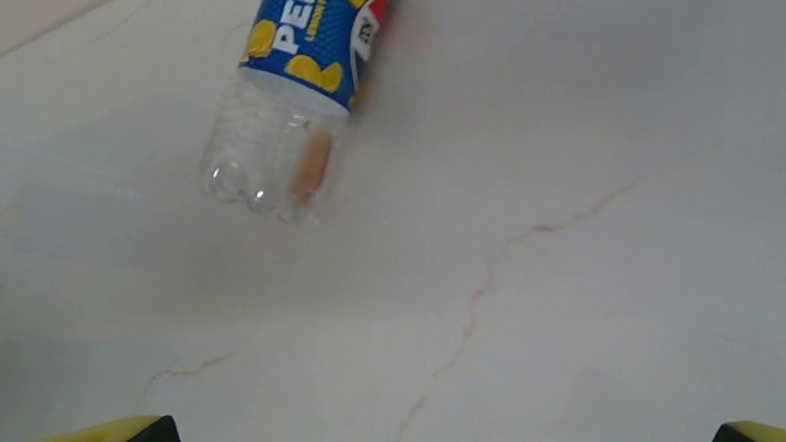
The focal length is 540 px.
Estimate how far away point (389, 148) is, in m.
0.28
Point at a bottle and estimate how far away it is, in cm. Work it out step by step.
Pixel: (281, 130)
Edge pixels: (249, 36), (362, 78)
Span in pixels = sqrt((362 - 249)**2 + (78 - 36)**2) = 121 px
True span ~ 5.4 cm
Depth = focal length * true span / span in pixels = 540 * 5.4 / 121 = 24.1 cm
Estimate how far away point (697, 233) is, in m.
0.20
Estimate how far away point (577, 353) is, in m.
0.22
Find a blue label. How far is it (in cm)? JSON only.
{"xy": [323, 7], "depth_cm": 24.1}
